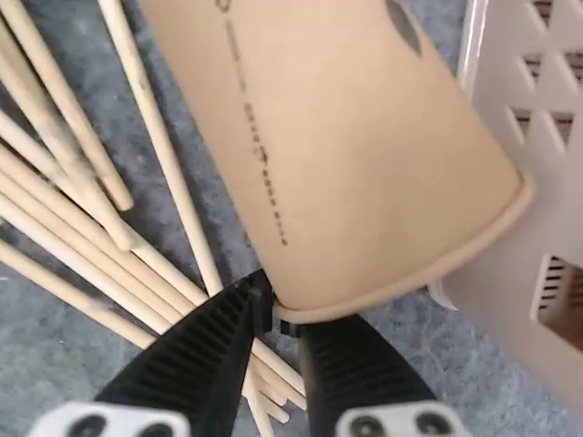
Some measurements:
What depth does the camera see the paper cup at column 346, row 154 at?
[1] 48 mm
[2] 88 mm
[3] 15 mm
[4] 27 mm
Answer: 2
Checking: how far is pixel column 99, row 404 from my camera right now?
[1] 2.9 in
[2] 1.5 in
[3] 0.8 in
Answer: 1
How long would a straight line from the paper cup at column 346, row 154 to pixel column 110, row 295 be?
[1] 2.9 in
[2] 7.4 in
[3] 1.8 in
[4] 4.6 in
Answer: 4
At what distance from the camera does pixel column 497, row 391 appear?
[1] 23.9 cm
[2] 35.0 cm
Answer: 1
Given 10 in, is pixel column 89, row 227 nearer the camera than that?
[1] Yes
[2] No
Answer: 1
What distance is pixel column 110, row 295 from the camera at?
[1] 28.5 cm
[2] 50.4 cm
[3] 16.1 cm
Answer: 3
